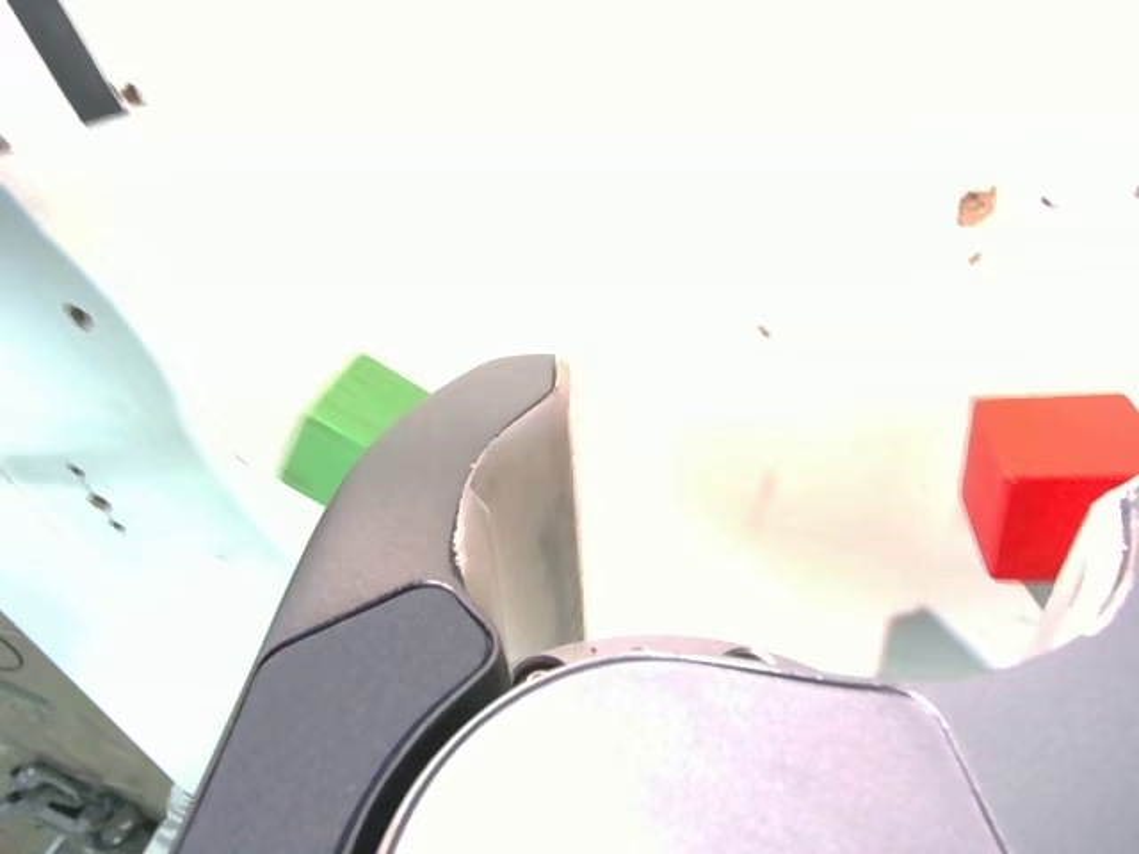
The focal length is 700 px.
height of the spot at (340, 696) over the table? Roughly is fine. Its height is 17 centimeters.
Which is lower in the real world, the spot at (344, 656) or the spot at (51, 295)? It's the spot at (51, 295).
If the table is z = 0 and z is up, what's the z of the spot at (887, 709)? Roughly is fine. Its height is 17 centimeters.
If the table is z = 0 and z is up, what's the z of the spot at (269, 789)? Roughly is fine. Its height is 18 centimeters.
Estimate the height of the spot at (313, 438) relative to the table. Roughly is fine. It's 3 centimeters up.
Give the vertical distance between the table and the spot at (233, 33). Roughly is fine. Its height is 0 centimeters.
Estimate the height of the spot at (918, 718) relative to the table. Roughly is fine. Its height is 17 centimeters.
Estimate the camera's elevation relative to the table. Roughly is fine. It's 20 centimeters up.
